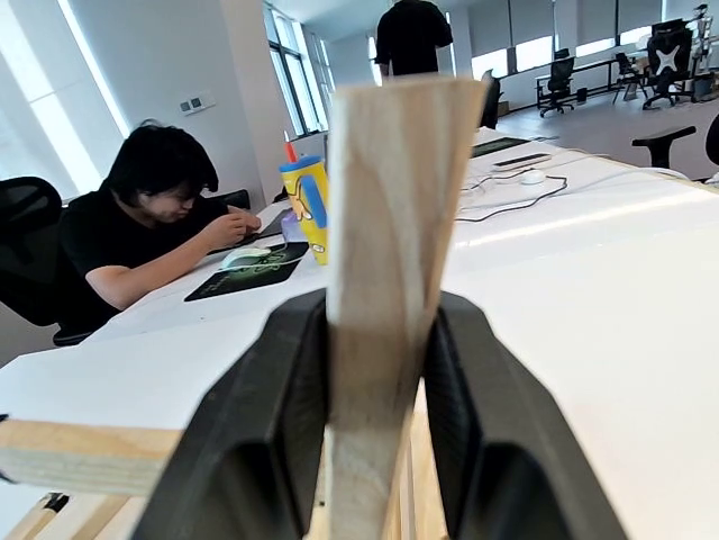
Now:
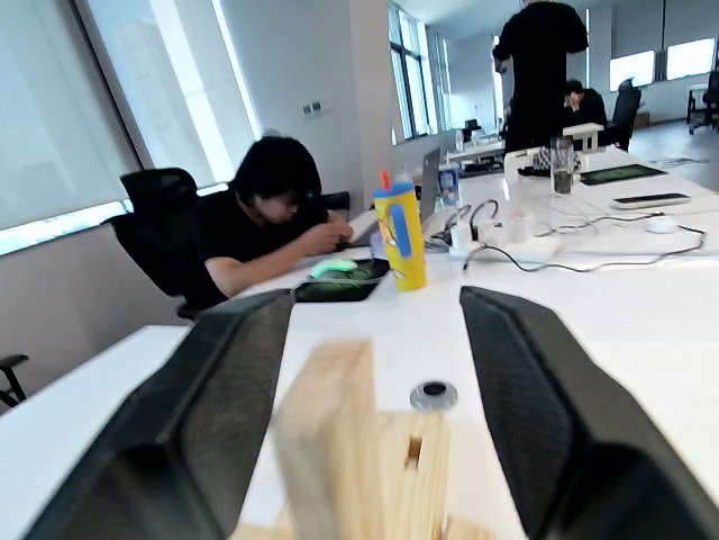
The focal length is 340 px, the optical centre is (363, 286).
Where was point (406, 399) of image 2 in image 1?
hidden
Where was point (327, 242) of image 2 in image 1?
[233, 233]
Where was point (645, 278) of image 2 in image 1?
[528, 217]
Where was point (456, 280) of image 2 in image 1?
hidden
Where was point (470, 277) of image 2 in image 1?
hidden
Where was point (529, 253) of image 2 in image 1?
hidden
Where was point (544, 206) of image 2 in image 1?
hidden
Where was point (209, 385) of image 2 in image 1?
on the gripper
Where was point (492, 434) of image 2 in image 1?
on the gripper
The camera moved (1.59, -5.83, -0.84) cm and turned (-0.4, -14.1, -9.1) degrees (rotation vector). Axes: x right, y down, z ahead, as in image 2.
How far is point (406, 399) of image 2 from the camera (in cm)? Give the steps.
Match in image 1: hidden, so can't triangulate
Estimated depth ~ 41.4 cm
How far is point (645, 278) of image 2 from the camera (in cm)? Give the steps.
Match in image 1: (528, 217)
Lens distortion: small
With the camera's turn undone = (528, 217) rotated by (0.4, 14.1, 9.1) degrees = (660, 241)
Disparity in y = 241 - 278 = -37 px
Pixels from centre = 241 - 286 = -45 px
Depth = (focal length * move down - pixels from centre * move ahead) / disparity = (340 * (-5.83) - (-45) * (-0.84)) / (-37) = (-1982.2 - 37.8) / (-37) = -2020 / (-37) = 54.6 cm
